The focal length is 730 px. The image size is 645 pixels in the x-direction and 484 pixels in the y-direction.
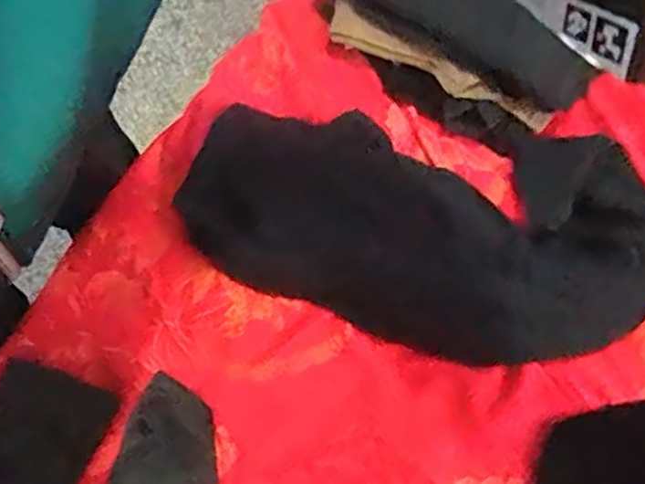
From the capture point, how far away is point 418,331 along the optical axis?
2.377 feet

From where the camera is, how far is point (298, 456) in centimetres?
71.2

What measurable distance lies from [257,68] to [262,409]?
0.403 meters

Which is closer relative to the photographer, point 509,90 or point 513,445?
point 513,445

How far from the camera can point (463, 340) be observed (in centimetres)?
71.4

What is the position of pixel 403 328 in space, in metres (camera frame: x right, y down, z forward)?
(0.081, 0.086, 0.728)

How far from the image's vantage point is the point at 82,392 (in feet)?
2.350

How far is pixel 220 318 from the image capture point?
0.757 metres

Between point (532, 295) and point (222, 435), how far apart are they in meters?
0.334

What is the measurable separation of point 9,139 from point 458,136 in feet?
2.133

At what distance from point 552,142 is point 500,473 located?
35.6 cm

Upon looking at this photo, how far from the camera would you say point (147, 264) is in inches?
30.69

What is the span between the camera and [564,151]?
80.4cm

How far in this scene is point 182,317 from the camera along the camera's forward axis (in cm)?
75.7

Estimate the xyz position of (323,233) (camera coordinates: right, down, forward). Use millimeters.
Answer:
(1, -9, 750)

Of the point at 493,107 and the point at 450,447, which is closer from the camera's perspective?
the point at 450,447

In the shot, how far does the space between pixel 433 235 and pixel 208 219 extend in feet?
0.777

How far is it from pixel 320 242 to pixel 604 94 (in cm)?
37.2

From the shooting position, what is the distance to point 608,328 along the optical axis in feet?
2.331

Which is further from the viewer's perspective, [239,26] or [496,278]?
[239,26]

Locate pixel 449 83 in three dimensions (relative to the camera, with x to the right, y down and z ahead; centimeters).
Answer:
(13.9, -17.3, 80.4)

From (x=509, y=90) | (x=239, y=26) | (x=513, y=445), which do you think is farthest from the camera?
(x=239, y=26)

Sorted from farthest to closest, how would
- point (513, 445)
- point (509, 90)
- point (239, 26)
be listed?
point (239, 26) → point (509, 90) → point (513, 445)
